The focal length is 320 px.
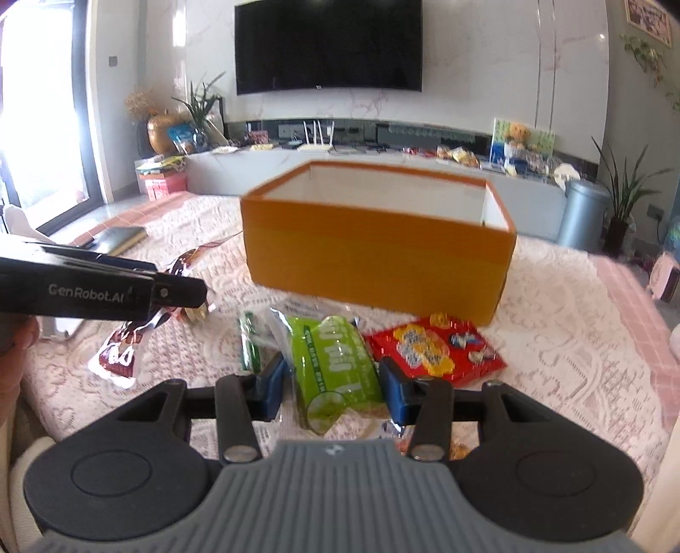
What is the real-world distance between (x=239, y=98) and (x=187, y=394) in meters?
2.293

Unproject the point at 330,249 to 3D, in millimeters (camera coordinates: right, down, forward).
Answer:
(-7, -41, 328)

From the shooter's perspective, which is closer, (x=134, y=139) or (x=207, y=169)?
(x=207, y=169)

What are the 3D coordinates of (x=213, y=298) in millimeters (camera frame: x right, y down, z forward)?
(-151, 12, 368)

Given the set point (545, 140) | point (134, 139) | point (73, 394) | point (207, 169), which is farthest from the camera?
point (134, 139)

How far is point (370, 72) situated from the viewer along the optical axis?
146.5 cm

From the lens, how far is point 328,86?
158.5cm

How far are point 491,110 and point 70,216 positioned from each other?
10.342 ft

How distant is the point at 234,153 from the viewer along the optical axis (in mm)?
1808

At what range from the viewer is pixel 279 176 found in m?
0.410

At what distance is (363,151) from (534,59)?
120.2 cm

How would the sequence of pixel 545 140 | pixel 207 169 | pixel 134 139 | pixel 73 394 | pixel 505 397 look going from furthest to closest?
pixel 134 139
pixel 207 169
pixel 545 140
pixel 73 394
pixel 505 397

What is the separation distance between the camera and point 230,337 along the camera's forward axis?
0.315 m

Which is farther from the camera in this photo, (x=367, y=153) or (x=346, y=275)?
(x=367, y=153)

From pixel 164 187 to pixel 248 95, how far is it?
2.824 ft

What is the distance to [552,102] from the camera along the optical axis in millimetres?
1275

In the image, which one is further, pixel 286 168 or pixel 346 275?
pixel 286 168

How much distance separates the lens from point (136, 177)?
229.6cm

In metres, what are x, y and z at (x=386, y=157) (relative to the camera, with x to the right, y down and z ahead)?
(0.266, -0.714, 1.612)

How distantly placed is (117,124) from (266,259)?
8.904 ft

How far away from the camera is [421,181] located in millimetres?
452

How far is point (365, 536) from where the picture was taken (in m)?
0.039

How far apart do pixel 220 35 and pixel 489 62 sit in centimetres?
175.1
